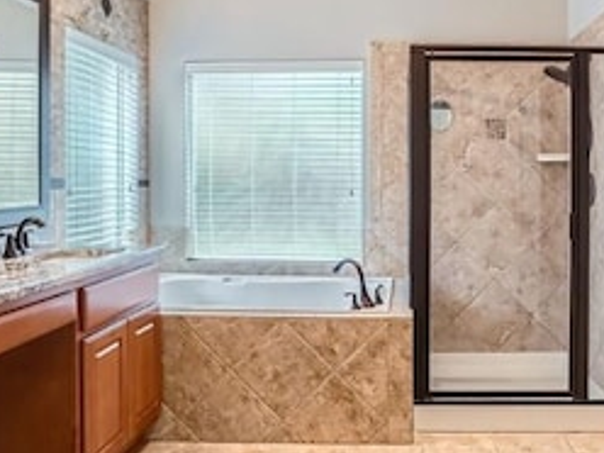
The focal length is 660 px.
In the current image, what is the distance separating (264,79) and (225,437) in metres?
2.25

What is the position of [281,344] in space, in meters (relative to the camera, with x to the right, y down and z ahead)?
(-0.07, 0.54, 3.14)

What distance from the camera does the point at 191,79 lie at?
4.43 metres

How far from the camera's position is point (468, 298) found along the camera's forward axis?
4.12m

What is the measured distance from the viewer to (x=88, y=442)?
8.44ft

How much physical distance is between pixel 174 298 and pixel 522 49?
252 centimetres

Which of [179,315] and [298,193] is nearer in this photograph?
[179,315]

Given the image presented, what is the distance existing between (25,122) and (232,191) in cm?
159

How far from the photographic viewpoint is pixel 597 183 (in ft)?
10.9

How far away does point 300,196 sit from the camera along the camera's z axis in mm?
4379

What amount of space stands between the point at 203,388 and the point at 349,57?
223cm

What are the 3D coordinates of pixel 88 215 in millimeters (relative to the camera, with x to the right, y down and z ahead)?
(-1105, -73, 3751)

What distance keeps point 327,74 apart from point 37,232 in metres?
1.98

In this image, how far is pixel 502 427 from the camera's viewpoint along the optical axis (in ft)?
10.4

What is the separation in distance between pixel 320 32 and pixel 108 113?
4.55 ft

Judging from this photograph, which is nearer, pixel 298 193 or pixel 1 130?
pixel 1 130

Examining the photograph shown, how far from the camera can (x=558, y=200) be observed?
386 cm

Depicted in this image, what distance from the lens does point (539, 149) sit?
3.93 meters

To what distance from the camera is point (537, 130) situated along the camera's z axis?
12.8 ft

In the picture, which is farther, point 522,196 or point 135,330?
point 522,196

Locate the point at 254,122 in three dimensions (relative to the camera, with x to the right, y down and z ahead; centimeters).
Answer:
(-28, -69, 440)
